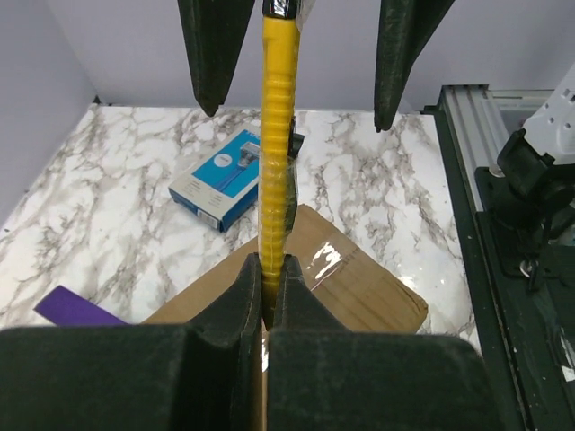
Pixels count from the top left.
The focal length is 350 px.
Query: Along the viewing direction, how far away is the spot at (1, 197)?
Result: Looks like 56.0 centimetres.
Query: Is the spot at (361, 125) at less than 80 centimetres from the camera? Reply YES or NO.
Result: YES
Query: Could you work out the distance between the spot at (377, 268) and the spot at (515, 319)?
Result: 27.2 centimetres
